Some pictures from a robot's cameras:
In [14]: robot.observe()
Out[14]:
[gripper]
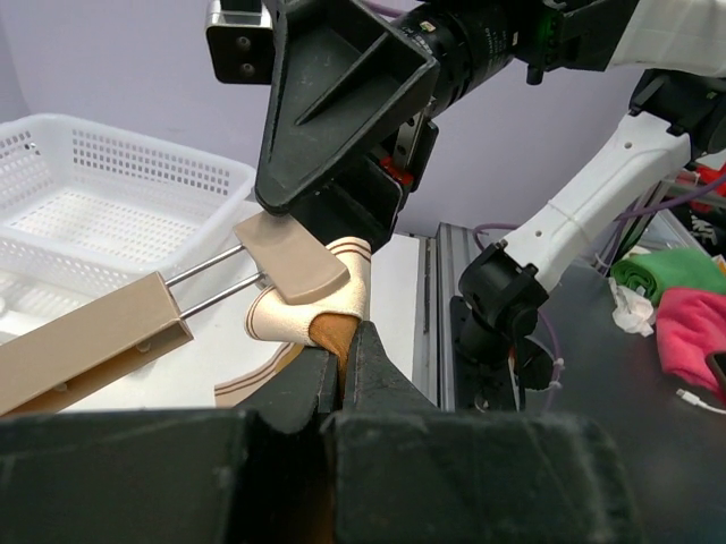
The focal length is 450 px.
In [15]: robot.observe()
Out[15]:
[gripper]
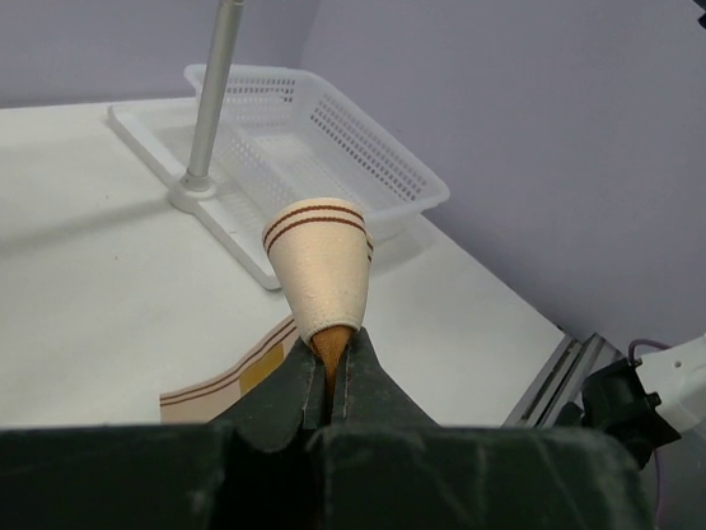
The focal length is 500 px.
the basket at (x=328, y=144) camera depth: 84.8 centimetres
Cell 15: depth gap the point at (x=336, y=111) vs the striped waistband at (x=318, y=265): 70.6 centimetres
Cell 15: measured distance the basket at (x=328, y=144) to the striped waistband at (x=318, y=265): 75.5 centimetres
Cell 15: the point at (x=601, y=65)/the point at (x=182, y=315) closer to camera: the point at (x=182, y=315)
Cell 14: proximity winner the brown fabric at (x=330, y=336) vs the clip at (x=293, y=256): the brown fabric
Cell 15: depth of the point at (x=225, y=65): 52.5 centimetres
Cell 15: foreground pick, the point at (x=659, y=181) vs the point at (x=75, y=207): the point at (x=75, y=207)
